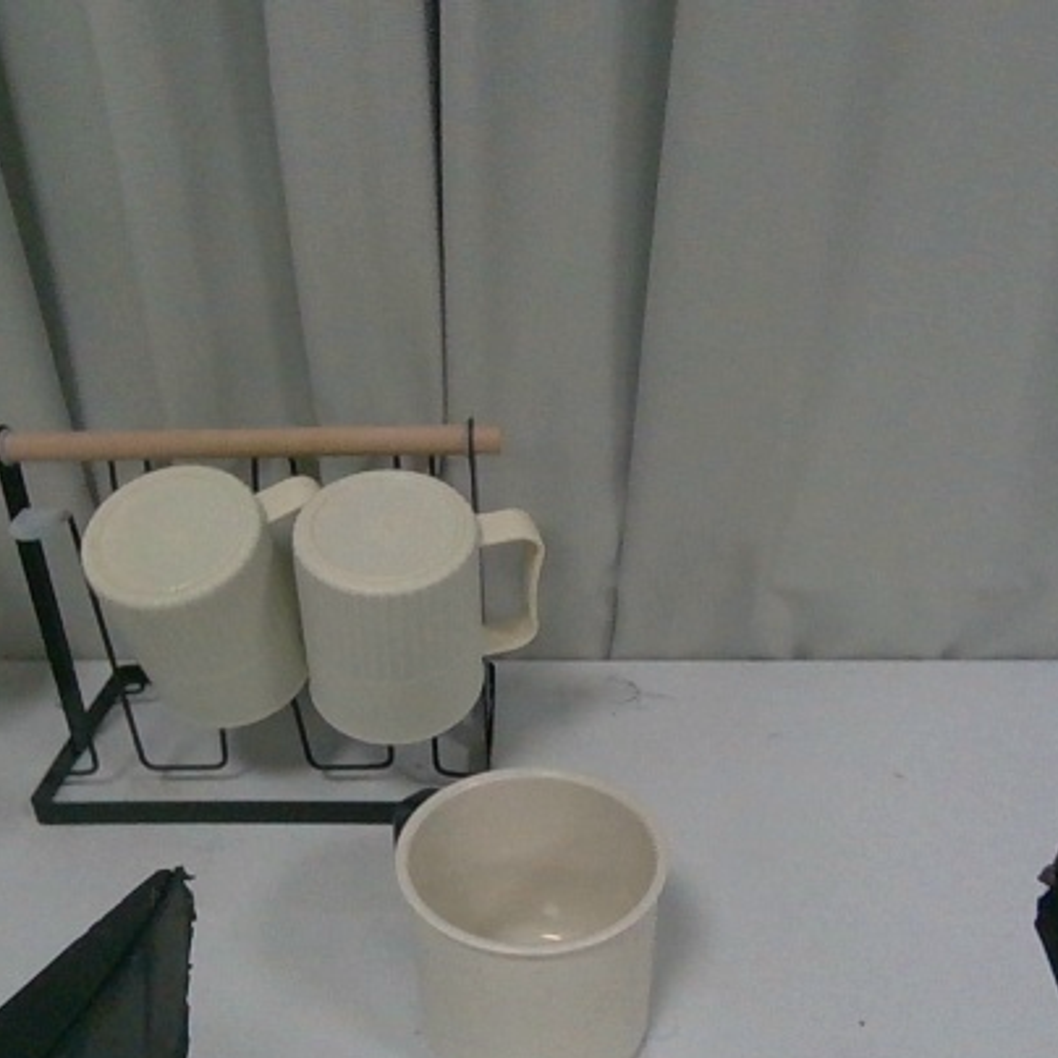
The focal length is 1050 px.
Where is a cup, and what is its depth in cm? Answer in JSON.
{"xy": [527, 865], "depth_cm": 42.0}
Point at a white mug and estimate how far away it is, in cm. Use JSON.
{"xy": [184, 556], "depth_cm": 42.0}
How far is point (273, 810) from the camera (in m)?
0.51
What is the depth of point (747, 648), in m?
0.62
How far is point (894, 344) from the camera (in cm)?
50.1
